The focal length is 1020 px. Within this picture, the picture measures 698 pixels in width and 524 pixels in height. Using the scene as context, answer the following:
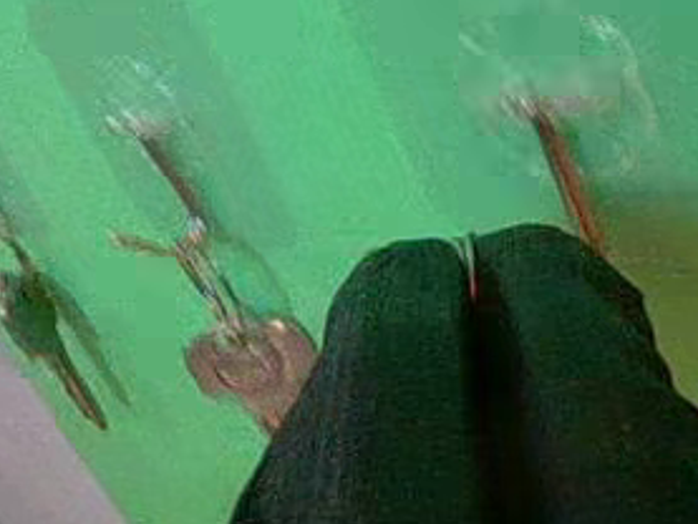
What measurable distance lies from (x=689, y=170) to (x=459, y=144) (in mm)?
29

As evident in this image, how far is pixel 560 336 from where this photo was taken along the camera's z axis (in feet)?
0.266

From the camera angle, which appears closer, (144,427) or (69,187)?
(69,187)

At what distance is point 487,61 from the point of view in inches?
4.28

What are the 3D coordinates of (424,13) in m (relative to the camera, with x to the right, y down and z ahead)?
(0.008, -0.027, 0.110)

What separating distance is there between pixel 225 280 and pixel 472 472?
0.124m

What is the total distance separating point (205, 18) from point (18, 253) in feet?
0.497

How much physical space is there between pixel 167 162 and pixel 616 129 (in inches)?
3.64

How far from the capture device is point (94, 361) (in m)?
0.290

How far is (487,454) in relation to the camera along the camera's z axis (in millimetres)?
71

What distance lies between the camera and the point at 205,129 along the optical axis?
0.159 metres

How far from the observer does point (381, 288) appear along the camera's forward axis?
9.1 centimetres

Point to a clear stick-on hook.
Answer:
[553,86]

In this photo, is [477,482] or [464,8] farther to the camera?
[464,8]

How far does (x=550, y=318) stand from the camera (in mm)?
85

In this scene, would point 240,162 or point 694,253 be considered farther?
point 240,162

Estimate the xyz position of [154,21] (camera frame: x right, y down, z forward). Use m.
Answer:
(-0.029, -0.036, 0.149)

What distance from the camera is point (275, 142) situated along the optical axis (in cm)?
14.7
